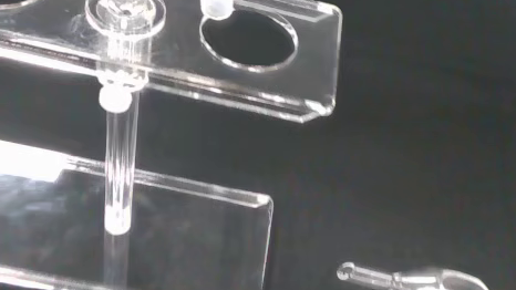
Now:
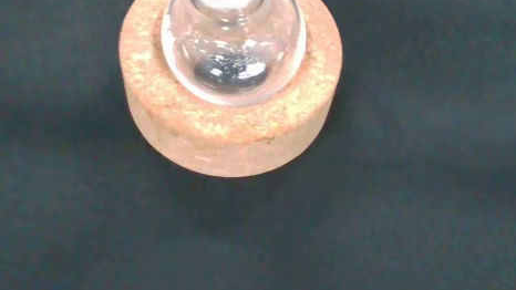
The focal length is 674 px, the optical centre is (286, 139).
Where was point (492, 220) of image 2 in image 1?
out of view
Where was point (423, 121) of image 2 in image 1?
out of view
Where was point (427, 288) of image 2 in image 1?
out of view
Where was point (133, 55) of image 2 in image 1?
out of view
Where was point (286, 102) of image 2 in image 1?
out of view
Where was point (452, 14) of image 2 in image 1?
out of view
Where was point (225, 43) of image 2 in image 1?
out of view
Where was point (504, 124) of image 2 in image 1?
out of view
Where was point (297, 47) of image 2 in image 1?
out of view
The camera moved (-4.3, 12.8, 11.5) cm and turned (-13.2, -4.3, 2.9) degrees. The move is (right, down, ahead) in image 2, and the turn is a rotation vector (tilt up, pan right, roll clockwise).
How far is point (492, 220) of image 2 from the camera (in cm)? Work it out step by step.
In image 1: out of view, so can't triangulate
Estimated depth: about 25.2 cm
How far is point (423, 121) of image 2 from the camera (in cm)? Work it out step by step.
In image 1: out of view, so can't triangulate
Estimated depth: about 26.8 cm
